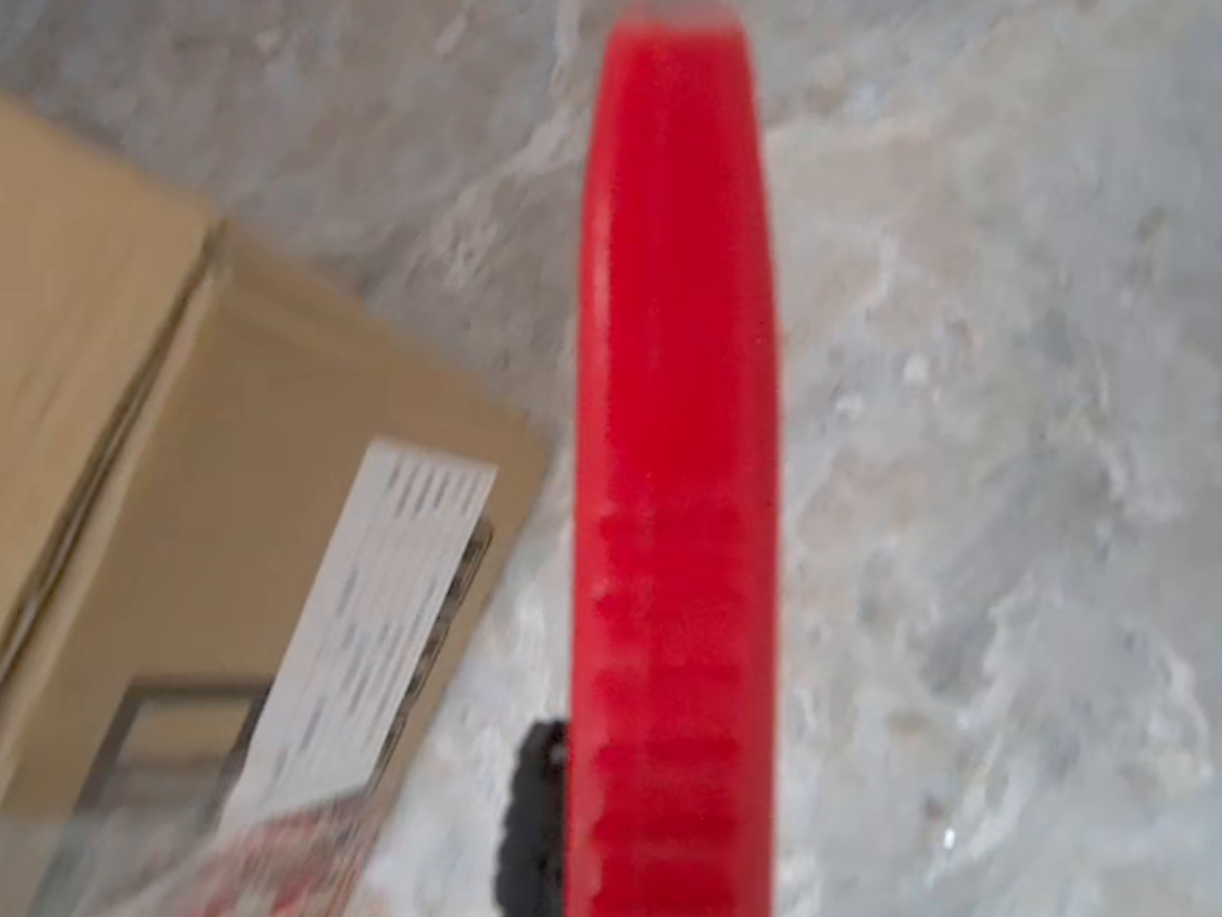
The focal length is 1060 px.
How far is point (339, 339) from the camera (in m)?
0.156
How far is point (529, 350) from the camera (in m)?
0.258
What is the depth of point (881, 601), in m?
0.231
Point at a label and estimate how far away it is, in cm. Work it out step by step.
Location: (413, 504)
Edges: (290, 810), (435, 453)
Apparent span = sqrt((435 - 290)**2 + (810 - 453)**2) = 385 px
Physical span ~ 7.0 cm
Distance from the camera = focal length * physical span / apparent span = 1060 * 7.0 / 385 = 19.3 cm
